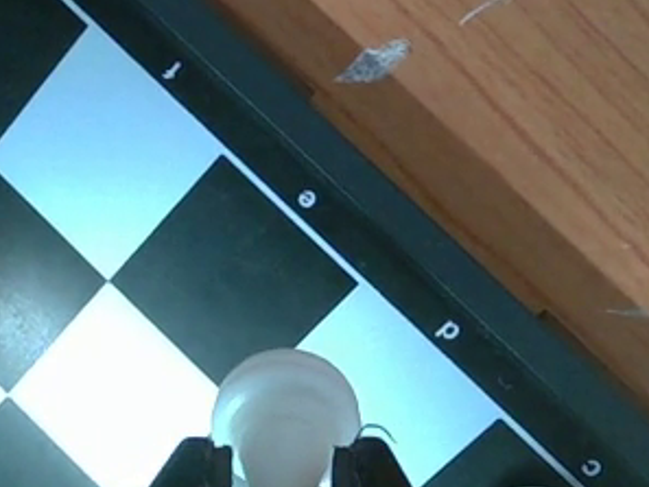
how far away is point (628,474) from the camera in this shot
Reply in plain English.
Along the camera's viewing axis, point (628,474) is 0.143 m out.
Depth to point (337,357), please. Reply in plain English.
Point (337,357) lies at roughly 0.146 m from the camera.
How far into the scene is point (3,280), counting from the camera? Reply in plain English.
The photo places point (3,280) at a depth of 0.154 m.
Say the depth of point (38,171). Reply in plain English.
The photo places point (38,171) at a depth of 0.149 m.
